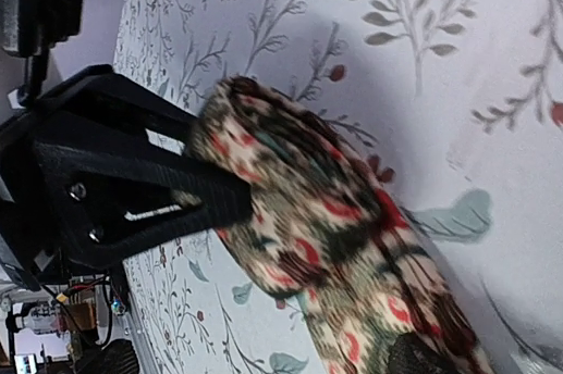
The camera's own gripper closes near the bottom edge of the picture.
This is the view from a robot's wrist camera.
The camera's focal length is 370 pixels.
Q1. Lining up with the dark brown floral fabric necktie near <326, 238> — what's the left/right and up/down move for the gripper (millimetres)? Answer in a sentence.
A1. Adjust 18 mm to the right and 25 mm up.

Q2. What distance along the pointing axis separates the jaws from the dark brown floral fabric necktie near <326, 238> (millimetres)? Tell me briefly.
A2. 21 mm or so.

